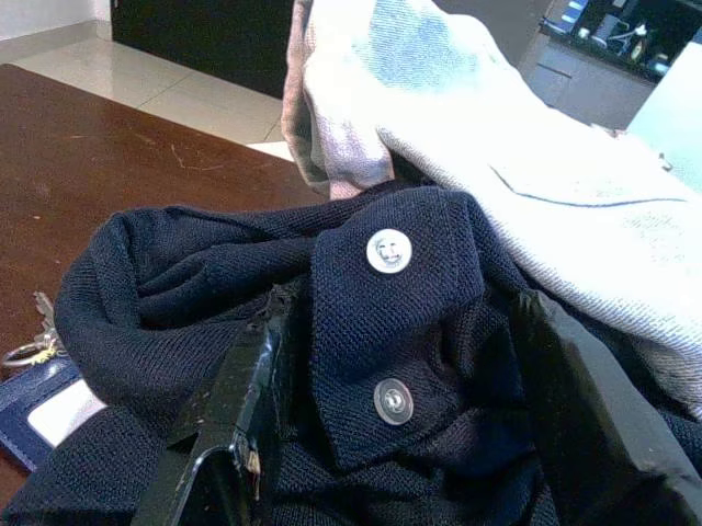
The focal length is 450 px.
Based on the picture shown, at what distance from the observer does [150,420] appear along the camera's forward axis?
94 millimetres

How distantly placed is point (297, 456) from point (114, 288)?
2.54 inches

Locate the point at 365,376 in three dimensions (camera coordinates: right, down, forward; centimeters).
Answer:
(0.2, 2.5, 9.6)

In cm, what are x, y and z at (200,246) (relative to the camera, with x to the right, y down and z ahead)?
(-4.4, -0.4, 12.8)

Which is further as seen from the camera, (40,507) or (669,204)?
(669,204)

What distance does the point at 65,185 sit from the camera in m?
0.32

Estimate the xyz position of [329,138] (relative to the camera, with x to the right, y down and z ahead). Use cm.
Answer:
(-0.8, -4.0, 14.6)

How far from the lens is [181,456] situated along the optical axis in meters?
0.07

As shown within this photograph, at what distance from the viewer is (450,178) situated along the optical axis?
0.13 meters

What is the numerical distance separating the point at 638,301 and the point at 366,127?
9.2 centimetres

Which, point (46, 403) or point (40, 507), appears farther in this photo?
point (46, 403)

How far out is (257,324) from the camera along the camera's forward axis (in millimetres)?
91

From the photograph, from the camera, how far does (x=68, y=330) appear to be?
107mm

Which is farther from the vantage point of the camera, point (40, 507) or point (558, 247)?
point (558, 247)

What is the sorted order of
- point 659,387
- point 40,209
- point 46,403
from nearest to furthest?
point 659,387, point 46,403, point 40,209

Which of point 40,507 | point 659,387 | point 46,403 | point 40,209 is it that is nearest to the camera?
point 40,507

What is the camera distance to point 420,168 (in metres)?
0.14

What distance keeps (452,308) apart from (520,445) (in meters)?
0.04

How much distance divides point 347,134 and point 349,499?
0.344 ft

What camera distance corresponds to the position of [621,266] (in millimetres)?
119

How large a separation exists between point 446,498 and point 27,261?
10.32 inches

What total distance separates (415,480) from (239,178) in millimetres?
354

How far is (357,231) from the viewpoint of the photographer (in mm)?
104
